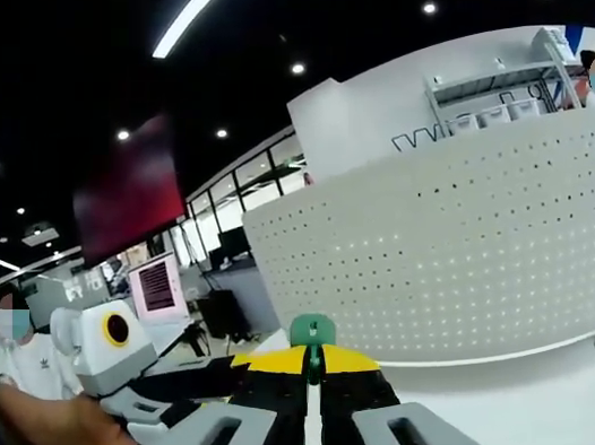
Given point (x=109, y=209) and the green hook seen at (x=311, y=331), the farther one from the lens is point (x=109, y=209).
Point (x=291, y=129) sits 383.1 cm from the camera.
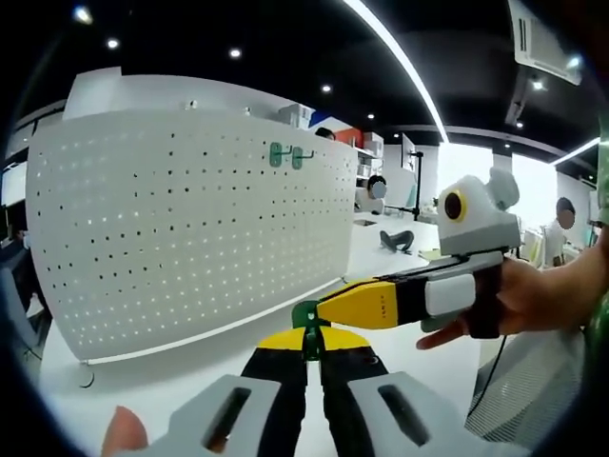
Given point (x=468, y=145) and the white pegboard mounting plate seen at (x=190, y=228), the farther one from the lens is point (x=468, y=145).
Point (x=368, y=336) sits 33.8 cm from the camera.
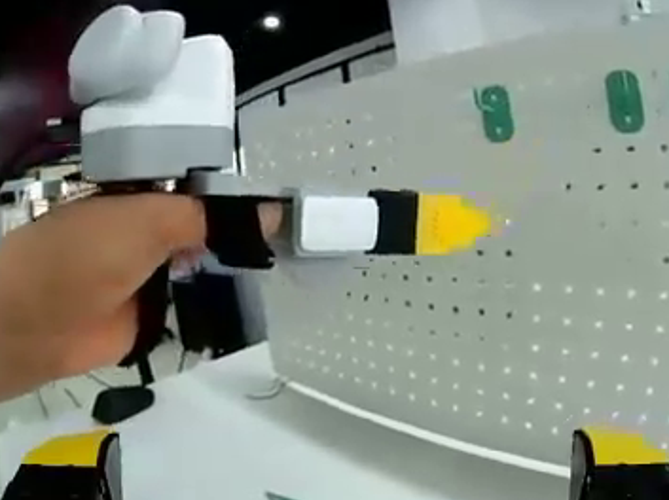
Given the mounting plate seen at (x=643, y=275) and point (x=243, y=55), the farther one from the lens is point (x=243, y=55).
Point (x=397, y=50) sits 272.6 cm from the camera.
